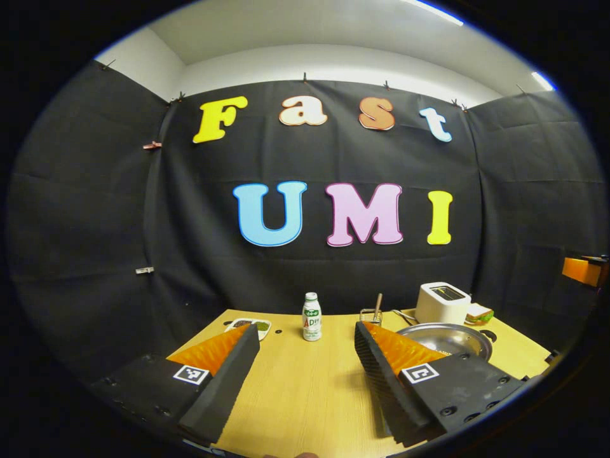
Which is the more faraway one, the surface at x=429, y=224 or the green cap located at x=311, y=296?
The surface at x=429, y=224.
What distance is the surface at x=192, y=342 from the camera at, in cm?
52.7 cm.
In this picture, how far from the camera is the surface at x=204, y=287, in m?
0.881 m.
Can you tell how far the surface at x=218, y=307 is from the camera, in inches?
34.6 in.
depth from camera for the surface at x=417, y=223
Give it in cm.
88.9 cm.
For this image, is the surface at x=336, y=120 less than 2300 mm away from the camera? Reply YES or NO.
YES.
